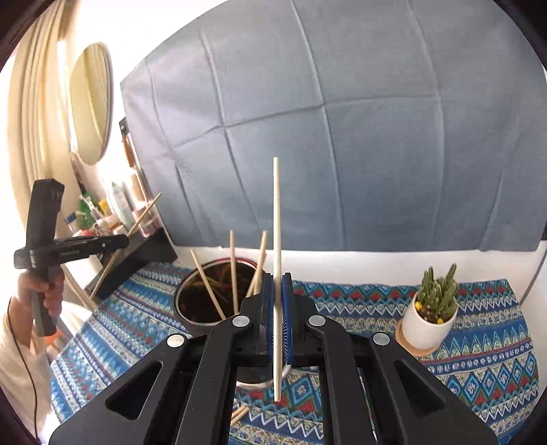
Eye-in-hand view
**Let me know the depth of the spot at (293, 337).**
Around 7.2cm.

**Is the spot at (325, 146) less than 70cm out from the lens?**
Yes.

**Which is at a greater distance from the camera, the spot at (438, 228) or the spot at (373, 321)?**
The spot at (438, 228).

**Which is the more distant of the spot at (164, 248) and the spot at (376, 153)?**
The spot at (164, 248).

**How far back from the lens is the spot at (332, 161)?**
Around 35.3cm.

**Checking: how far is the spot at (373, 321) from the spot at (438, 228)?**
Around 23.0cm.

